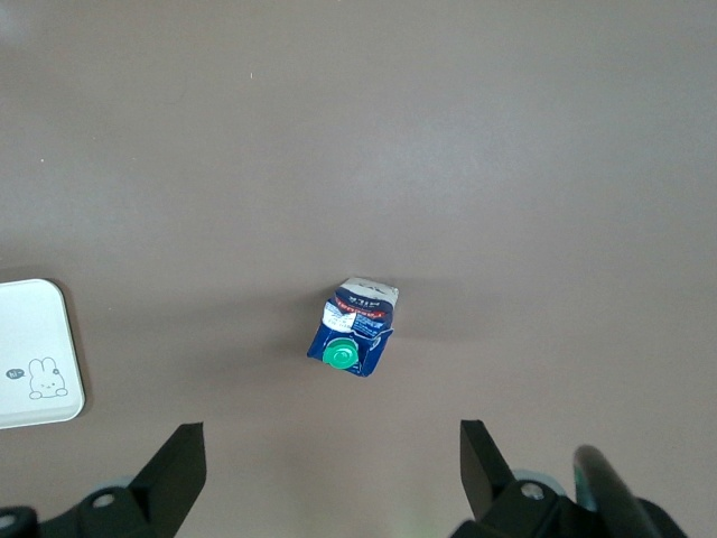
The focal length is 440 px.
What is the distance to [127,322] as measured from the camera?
64.7 centimetres

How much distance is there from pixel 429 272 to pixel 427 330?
84 mm

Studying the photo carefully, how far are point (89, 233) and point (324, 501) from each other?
1.775 feet

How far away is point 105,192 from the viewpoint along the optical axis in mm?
621

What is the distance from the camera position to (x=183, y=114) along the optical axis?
0.603 metres

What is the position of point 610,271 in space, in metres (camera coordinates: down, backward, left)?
(0.001, -0.615, -0.356)

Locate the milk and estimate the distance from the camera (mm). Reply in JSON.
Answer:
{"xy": [355, 327], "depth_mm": 431}

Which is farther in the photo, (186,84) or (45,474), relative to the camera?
(45,474)

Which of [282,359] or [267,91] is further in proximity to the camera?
[282,359]

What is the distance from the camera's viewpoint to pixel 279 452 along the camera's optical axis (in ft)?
2.194

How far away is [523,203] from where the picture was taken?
1.988 feet

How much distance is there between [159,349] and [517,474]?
1.895 ft

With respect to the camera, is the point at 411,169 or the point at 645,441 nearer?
the point at 411,169

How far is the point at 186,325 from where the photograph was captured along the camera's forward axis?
0.645 meters

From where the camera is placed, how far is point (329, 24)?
1.904 feet

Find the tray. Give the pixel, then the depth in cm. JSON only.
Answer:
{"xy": [34, 337], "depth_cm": 64.7}

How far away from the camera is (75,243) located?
0.633 m

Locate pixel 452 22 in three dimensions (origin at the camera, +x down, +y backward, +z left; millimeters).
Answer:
(-332, -576, -122)

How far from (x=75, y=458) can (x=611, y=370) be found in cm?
83.7
